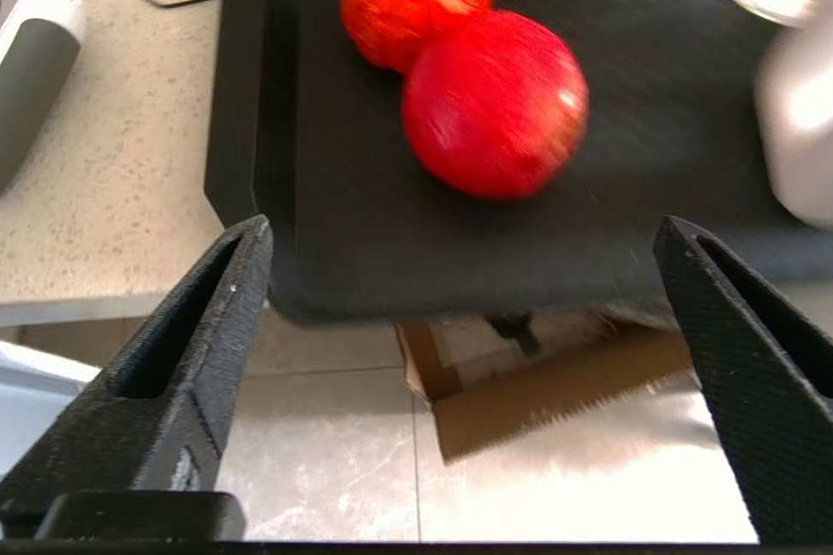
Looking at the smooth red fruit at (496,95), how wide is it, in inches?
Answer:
3.3 inches
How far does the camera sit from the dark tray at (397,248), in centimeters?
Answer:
29.4 centimeters
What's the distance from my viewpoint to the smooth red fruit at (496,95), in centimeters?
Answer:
24.6 centimeters
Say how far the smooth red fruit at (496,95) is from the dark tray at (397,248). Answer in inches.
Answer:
3.7 inches
